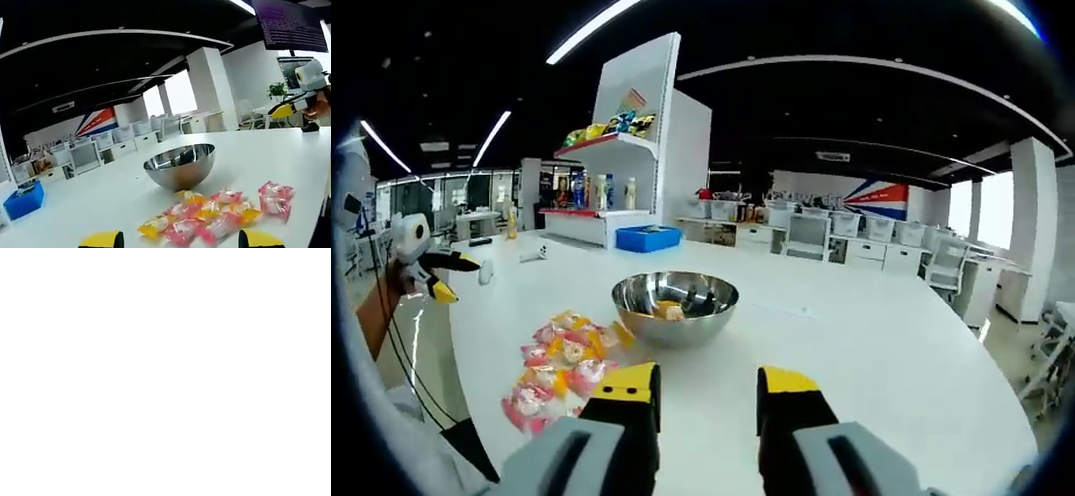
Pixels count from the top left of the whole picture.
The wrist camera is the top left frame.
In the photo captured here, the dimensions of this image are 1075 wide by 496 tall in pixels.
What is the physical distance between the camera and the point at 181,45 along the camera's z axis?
419.6cm

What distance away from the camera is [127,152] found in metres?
2.580

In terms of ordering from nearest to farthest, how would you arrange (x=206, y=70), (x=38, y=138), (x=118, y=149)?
(x=118, y=149) < (x=206, y=70) < (x=38, y=138)

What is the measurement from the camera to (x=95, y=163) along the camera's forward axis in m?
2.301

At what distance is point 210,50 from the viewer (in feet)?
14.347

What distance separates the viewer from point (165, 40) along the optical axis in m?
3.762

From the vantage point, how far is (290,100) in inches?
14.00

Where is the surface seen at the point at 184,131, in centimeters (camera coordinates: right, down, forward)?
(36.6, 13.9, 328.4)

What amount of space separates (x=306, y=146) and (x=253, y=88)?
4.669m

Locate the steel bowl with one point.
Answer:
(179, 165)

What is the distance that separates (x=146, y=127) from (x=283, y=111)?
2.667m

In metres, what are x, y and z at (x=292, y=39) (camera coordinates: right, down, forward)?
(0.725, -0.544, 0.730)

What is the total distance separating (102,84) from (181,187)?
524.9cm

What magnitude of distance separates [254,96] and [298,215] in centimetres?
502.1

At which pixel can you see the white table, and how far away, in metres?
[58,229], 0.351 metres

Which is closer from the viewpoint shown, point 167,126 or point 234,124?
point 167,126

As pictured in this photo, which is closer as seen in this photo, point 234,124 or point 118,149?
point 118,149

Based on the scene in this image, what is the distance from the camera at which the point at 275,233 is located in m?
0.176

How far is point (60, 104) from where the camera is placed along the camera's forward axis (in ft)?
17.243
